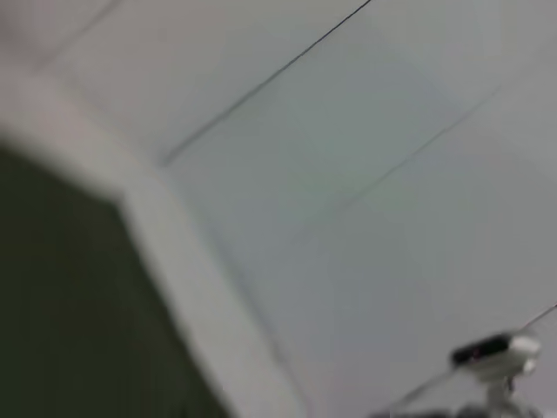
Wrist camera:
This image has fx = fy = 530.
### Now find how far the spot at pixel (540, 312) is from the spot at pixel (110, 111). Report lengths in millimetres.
I'd say 863 mm.

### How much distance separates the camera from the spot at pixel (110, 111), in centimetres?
The depth is 104.8 cm.

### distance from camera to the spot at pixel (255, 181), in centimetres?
About 119.8 cm.

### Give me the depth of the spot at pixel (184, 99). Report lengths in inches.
About 47.9 in.

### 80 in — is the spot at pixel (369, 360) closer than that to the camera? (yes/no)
yes

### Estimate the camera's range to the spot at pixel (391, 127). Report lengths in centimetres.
Around 111.6 cm.

